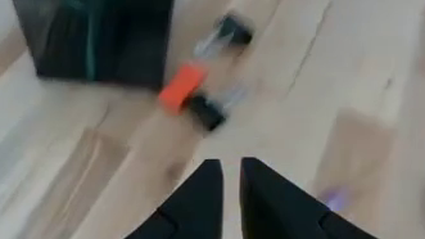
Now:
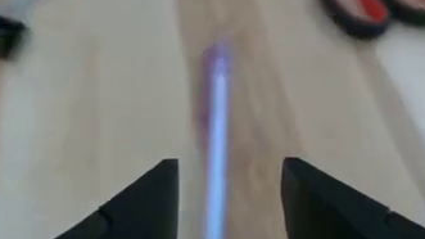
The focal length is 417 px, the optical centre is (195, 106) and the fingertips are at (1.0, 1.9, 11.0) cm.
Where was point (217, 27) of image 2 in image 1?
[346, 177]
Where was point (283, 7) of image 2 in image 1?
[403, 185]
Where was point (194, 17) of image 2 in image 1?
[334, 161]
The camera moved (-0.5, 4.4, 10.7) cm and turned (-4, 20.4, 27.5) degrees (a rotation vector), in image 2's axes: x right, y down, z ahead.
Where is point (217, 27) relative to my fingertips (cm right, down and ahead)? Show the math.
Same point in image 1: (346, 177)
Lens distortion: small
Corrected for the turn = (346, 177) rotated by (4, -20.4, -27.5) degrees = (204, 106)
Parallax in y = 106 − 27 = 79 px
Pixels from centre = 106 − 106 = 0 px
Depth = (focal length × move down − pixels from centre × move ahead) ÷ parallax = (417 × 4.4 − 0 × 10.7) ÷ 79 = (1834.8 − 0) ÷ 79 = 1834.8 ÷ 79 = 23.2 cm
Right of the camera = (x − centre x) × depth ÷ focal length = (217 − 195) × 23.2 ÷ 417 = 1.2 cm
Down from the camera = (y − centre y) × depth ÷ focal length = (27 − 106) × 23.2 ÷ 417 = -4.4 cm
From the fingertips = (right, down, depth) − fingertips = (1.2, -4.4, 23.2) − (1.0, 1.9, 11.0) = (0.2, -6.3, 12.2) cm
Would closing now pinch that exact spot? no
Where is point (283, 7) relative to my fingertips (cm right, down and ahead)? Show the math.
Same point in image 1: (403, 185)
Lens distortion: small
Corrected for the turn = (403, 185) rotated by (4, -20.4, -27.5) degrees = (249, 89)
Parallax in y = 89 − 7 = 82 px
Pixels from centre = 89 − 106 = -17 px
Depth = (focal length × move down − pixels from centre × move ahead) ÷ parallax = (417 × 4.4 − (-17) × 10.7) ÷ 82 = (1834.8 − (-181.9)) ÷ 82 = 2016.7 ÷ 82 = 24.6 cm
Right of the camera = (x − centre x) × depth ÷ focal length = (283 − 195) × 24.6 ÷ 417 = 5.2 cm
Down from the camera = (y − centre y) × depth ÷ focal length = (7 − 106) × 24.6 ÷ 417 = -5.8 cm
From the fingertips = (right, down, depth) − fingertips = (5.2, -5.8, 24.6) − (1.0, 1.9, 11.0) = (4.2, -7.7, 13.6) cm
Would closing now pinch that exact spot? no
